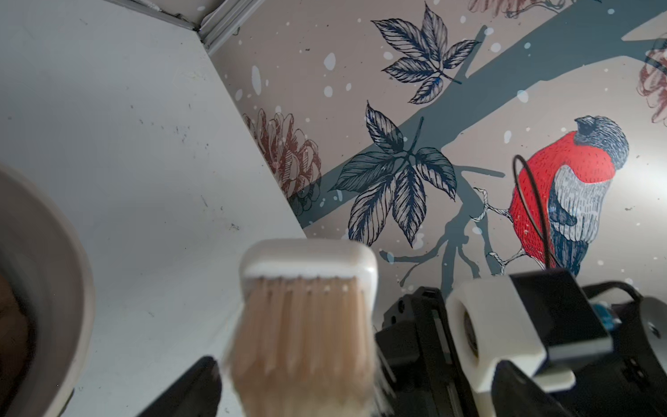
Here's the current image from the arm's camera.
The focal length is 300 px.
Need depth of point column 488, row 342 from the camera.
4.2 inches.

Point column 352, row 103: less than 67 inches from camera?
Yes.

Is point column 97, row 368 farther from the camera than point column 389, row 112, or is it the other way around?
Point column 389, row 112.

